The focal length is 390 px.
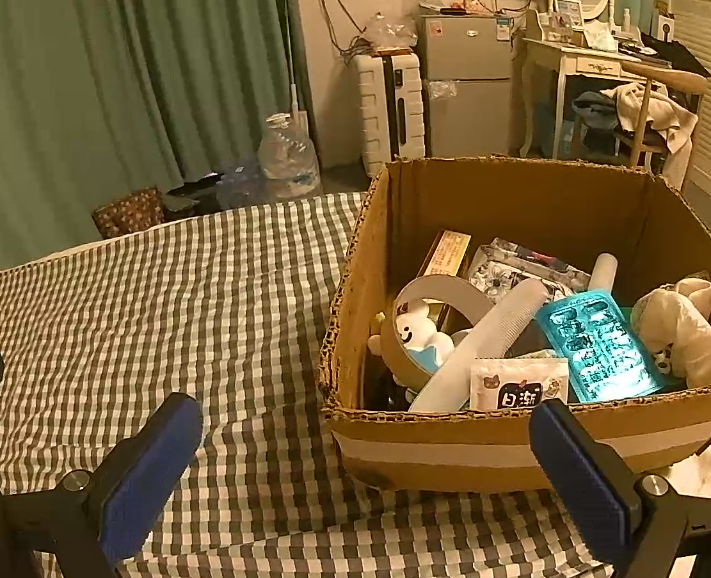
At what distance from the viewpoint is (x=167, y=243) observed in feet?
1.681

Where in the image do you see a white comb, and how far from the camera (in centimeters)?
(489, 341), 22.7 centimeters

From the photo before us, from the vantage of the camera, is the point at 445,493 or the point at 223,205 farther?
the point at 223,205

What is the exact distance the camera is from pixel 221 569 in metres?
0.214

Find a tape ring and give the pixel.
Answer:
(445, 293)

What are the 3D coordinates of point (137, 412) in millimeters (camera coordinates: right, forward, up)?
(-213, 331, -121)

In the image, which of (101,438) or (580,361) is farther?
(101,438)

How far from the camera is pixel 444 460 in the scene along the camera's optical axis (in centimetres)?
18.4

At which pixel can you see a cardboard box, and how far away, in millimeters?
(490, 454), 177 millimeters

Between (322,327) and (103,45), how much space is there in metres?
1.892

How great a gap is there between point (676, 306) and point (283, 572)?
0.311m

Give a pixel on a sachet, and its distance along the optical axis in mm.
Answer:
(518, 386), 198 mm

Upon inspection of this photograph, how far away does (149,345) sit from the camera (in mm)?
393

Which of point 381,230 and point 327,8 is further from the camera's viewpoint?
point 327,8

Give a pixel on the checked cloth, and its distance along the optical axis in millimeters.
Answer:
(214, 290), 438 millimeters

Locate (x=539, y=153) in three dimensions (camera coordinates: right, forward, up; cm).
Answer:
(97.4, 185.2, 71.6)

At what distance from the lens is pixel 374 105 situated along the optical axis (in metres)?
1.501

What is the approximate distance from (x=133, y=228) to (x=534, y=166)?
1681mm

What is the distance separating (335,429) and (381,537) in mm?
118

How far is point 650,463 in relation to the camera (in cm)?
18.0

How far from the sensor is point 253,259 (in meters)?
0.473

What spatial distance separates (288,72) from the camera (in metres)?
1.758

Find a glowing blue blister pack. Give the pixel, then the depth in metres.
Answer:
[598,347], 0.215 metres
